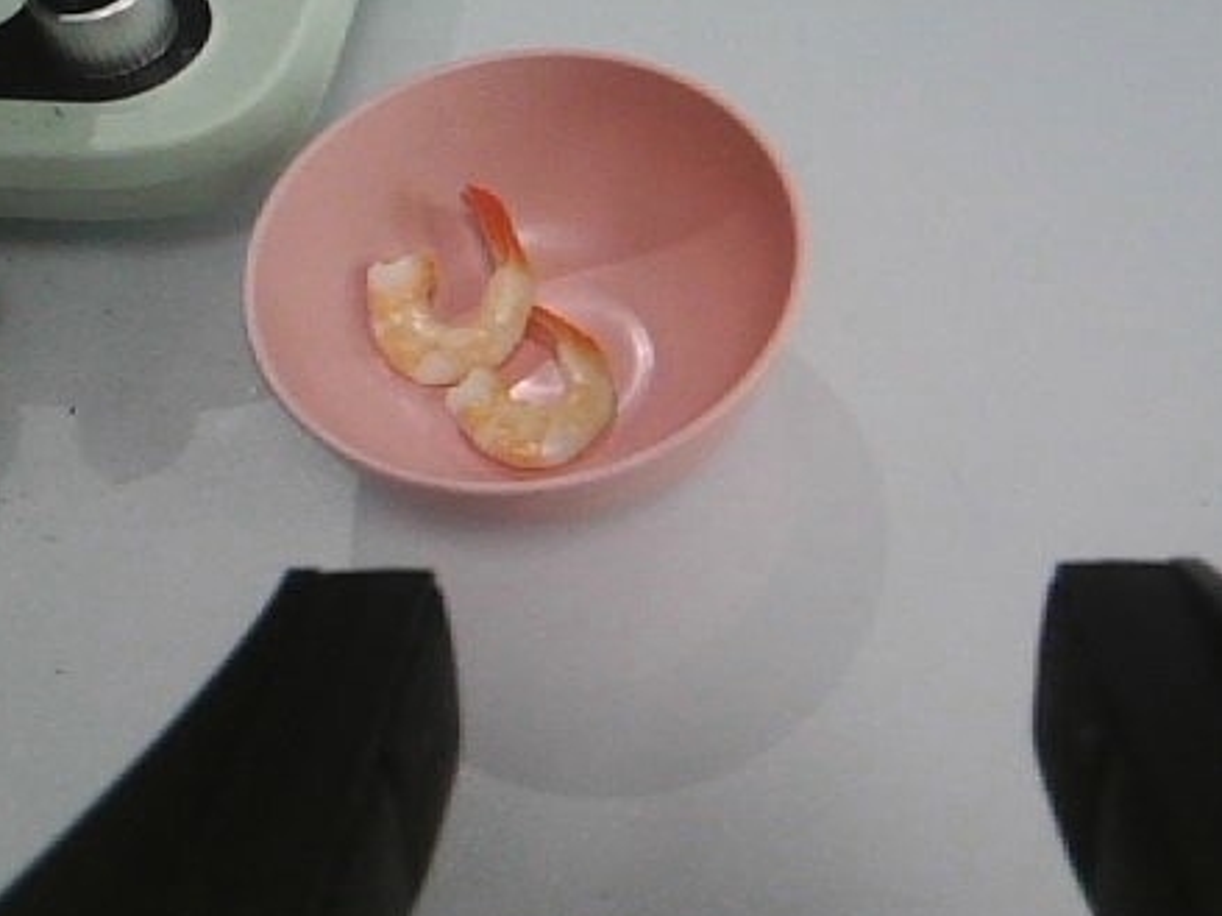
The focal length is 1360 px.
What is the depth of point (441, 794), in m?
0.102
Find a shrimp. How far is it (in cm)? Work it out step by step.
Location: (530, 432)
Opposite edges: (482, 452), (596, 342)
Size in pixels = √((596 - 482)² + (452 - 342)²) = 158 px
Real size ≈ 4.4 cm
Depth = focal length × real size / size in pixels = 1360 × 4.4 / 158 = 37.9 cm
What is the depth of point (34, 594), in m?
0.344
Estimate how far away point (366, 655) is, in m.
0.091
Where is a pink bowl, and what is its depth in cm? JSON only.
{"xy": [652, 201], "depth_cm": 38.3}
